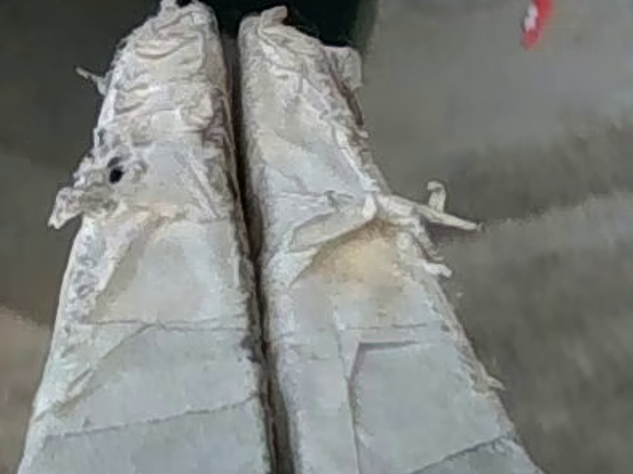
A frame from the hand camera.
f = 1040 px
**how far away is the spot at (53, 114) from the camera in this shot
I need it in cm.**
About 92.8 cm.

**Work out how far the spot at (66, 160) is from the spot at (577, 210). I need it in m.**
About 0.429 m.

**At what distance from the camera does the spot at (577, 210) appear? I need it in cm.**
About 86.5 cm.

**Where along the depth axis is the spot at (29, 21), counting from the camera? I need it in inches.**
About 39.0 in.

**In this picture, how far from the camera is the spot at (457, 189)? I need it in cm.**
About 87.7 cm.

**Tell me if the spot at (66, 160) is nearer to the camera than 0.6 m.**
No.

